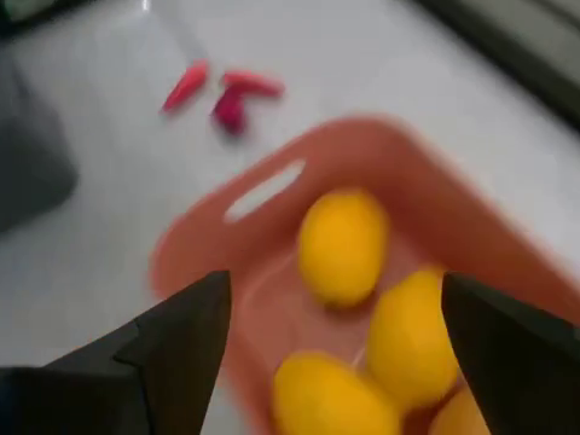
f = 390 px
Prompt: Quick one: depth of the spot at pixel column 39, row 334?
(A) 262 mm
(B) 372 mm
(C) 184 mm
Response: A

Prompt: the depth at the spot at pixel column 45, row 19?
(A) 208 mm
(B) 425 mm
Response: B

Prompt: Now determine: the spot at pixel column 523, row 86 or the spot at pixel column 433, row 202, which is farther from the camera?
(A) the spot at pixel column 523, row 86
(B) the spot at pixel column 433, row 202
Response: A

Prompt: Determine whether the spot at pixel column 32, row 363 is located at a distance greater than 400 mm from the camera.
(A) Yes
(B) No
Response: B

Prompt: What's the camera-distance offset of the spot at pixel column 262, row 337 beyond the spot at pixel column 53, row 372?
(A) 192 mm
(B) 128 mm
(C) 288 mm
Response: A

